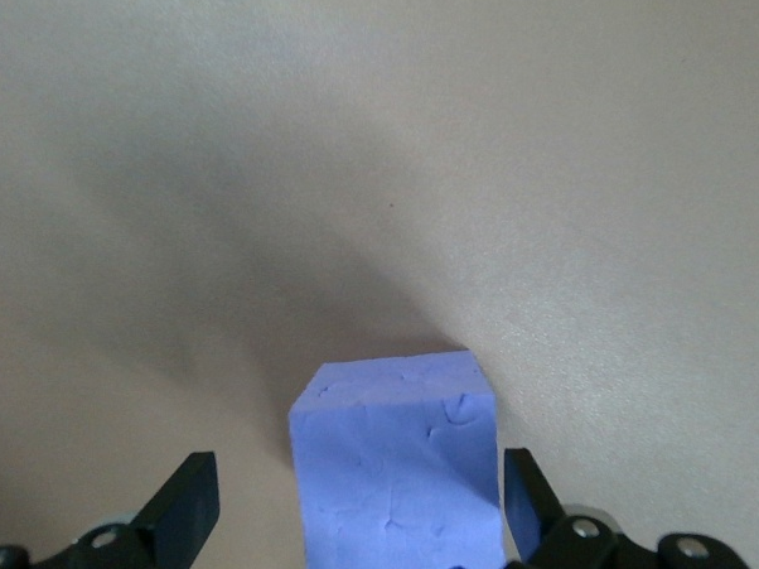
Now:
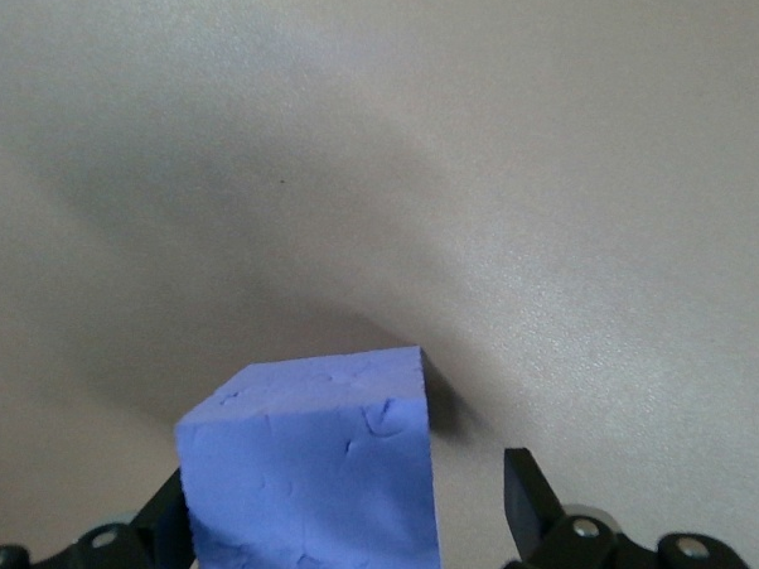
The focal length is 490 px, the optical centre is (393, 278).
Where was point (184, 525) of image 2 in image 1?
on the gripper
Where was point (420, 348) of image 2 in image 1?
[472, 353]
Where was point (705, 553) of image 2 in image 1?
on the gripper
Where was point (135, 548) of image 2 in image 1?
on the gripper
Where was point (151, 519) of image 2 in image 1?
on the gripper
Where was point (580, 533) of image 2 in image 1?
on the gripper
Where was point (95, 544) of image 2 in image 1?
on the gripper
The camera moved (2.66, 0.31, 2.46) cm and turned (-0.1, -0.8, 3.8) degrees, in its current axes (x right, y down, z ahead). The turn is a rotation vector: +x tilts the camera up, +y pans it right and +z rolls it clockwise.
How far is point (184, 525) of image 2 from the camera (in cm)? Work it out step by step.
In image 1: it moves with the camera, so can't triangulate
Estimated depth ≈ 12.3 cm
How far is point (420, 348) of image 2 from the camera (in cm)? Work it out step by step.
In image 1: (472, 353)
Lens distortion: small
With the camera's turn undone = (472, 353) rotated by (0.1, 0.8, -3.8) degrees = (484, 347)
Parallax in x = 484 - 420 = 64 px
Pixels from centre = 484 - 393 = 91 px
Depth = (focal length × move right - pixels from centre × move ahead) / parallax = (490 × 2.66 - 91 × 2.46) / 64 = (1303.4 - 223.86) / 64 = 1079.54 / 64 = 16.9 cm
